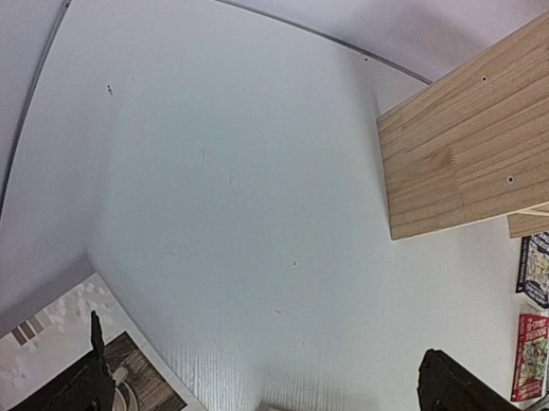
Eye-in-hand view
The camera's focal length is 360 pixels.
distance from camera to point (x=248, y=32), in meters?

0.488 m or so.

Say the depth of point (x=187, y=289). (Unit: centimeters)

It's 37.3 cm away.

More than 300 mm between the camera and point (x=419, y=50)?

yes

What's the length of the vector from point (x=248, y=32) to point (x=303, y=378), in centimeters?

approx 47.8 cm

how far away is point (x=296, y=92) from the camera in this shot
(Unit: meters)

It's about 0.500 m away.

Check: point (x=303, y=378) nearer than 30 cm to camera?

no

